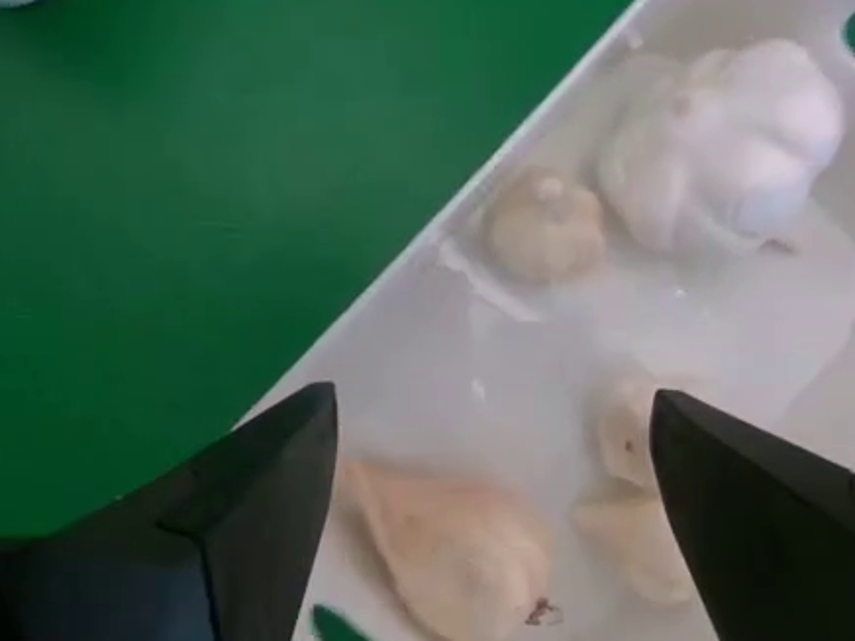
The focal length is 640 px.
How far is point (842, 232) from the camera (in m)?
0.206
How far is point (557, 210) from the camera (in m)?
0.194
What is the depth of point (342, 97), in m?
0.195
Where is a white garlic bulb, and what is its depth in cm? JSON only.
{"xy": [624, 524], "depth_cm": 19.9}
